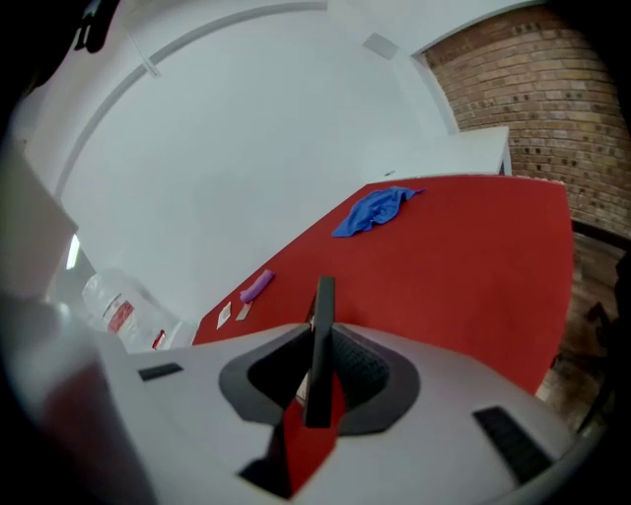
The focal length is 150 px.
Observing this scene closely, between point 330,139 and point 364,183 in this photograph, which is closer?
point 330,139

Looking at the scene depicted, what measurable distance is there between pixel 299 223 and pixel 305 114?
0.547 meters

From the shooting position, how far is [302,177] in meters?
0.661

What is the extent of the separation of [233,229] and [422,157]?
1.019 meters

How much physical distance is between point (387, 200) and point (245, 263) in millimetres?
670

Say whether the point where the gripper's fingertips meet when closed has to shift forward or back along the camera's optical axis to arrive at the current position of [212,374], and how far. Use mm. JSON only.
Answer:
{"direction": "back", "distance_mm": 67}

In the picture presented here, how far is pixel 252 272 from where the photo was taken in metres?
0.704

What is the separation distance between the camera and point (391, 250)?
11.38 inches

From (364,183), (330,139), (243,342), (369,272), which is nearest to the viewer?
(243,342)

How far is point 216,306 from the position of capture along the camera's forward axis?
2.191ft

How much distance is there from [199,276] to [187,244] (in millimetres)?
171

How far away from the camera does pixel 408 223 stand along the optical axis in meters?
0.318

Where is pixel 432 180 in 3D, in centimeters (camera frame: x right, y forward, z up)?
(37.0, 39.4, 22.9)

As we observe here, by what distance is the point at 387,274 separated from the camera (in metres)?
0.249

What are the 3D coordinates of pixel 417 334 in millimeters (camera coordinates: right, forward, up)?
(119, 148, -102)

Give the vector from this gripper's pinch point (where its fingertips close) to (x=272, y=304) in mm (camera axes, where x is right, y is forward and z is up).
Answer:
(-123, 284, -96)

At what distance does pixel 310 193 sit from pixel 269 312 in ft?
1.819

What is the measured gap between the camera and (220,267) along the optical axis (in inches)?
25.53

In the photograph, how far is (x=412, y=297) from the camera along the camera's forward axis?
0.622ft

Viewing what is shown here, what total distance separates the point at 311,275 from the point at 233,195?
516 mm

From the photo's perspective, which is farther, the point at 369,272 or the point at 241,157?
the point at 241,157

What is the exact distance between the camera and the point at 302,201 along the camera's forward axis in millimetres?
694

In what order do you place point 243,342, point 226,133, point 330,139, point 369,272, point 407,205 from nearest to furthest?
point 243,342
point 369,272
point 407,205
point 226,133
point 330,139

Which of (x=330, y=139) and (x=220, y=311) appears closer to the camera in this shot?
(x=220, y=311)

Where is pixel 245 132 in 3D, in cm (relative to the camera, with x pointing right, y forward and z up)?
(-33.4, 52.4, 53.0)

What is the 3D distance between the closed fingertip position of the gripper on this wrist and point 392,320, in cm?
14.0

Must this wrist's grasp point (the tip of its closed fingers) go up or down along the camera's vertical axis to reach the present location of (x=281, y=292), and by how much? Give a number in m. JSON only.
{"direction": "down", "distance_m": 0.067}
